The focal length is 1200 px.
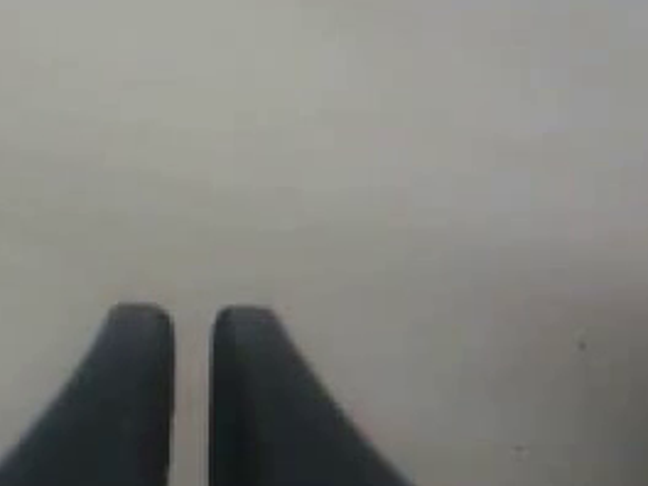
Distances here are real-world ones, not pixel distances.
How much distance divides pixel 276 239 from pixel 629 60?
27.9cm

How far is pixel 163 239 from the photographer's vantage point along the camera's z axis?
43.0 centimetres

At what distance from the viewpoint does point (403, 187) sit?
1.617ft

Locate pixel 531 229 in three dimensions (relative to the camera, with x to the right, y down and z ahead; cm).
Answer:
(8.2, -0.6, 49.2)

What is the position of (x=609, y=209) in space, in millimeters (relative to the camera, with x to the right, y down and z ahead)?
(118, -15, 518)

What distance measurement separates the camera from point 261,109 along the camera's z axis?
0.518m

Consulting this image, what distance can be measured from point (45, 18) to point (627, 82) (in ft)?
0.953

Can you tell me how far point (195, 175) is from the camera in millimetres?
466

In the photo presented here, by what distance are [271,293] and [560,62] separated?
0.872ft

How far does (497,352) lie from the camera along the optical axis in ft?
1.397

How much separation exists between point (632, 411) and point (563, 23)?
29.8cm

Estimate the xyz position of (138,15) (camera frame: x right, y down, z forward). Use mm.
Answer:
(-87, -107, 558)

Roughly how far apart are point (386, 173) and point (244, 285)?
10.5 cm

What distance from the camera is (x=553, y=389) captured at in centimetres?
41.8

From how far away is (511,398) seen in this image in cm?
40.8

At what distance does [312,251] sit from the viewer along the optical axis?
0.445m

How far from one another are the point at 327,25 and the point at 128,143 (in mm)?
163

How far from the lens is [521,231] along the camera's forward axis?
0.489 m
